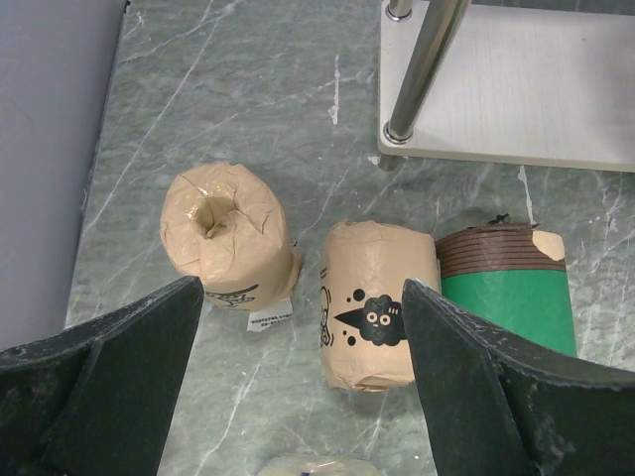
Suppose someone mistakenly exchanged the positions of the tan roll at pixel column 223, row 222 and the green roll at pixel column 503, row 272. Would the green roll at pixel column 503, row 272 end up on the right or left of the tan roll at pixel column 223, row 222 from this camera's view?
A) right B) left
B)
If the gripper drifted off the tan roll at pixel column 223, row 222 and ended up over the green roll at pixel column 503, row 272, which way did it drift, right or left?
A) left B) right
B)
